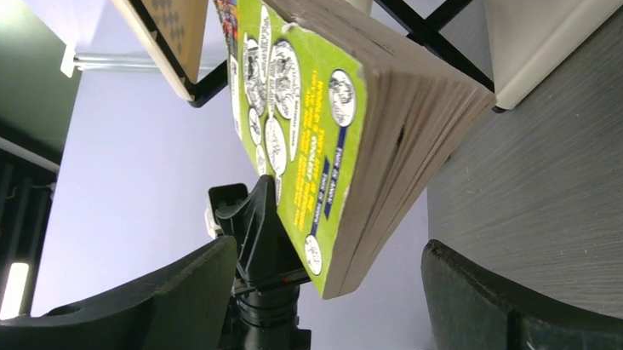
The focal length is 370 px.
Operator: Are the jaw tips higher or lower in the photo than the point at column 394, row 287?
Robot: higher
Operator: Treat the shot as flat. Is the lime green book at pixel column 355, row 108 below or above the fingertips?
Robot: above
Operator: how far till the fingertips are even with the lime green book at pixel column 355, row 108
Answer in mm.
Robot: ~30 mm
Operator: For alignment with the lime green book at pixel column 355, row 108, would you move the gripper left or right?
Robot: right
